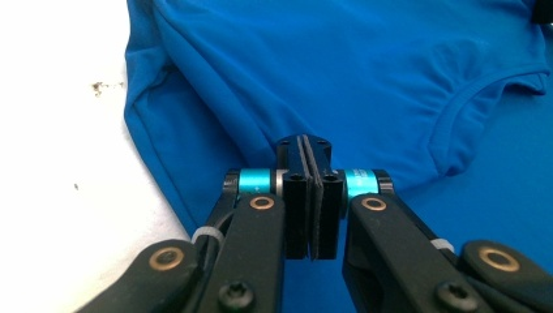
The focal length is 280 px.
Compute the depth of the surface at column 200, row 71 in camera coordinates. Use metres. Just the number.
0.112

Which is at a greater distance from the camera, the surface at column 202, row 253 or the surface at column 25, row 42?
surface at column 25, row 42

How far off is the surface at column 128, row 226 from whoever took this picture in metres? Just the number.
0.102

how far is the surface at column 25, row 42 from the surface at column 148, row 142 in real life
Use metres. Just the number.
0.072

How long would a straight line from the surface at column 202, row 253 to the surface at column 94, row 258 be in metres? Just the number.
0.058

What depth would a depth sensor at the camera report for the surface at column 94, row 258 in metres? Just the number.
0.096

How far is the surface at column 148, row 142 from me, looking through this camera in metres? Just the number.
0.114

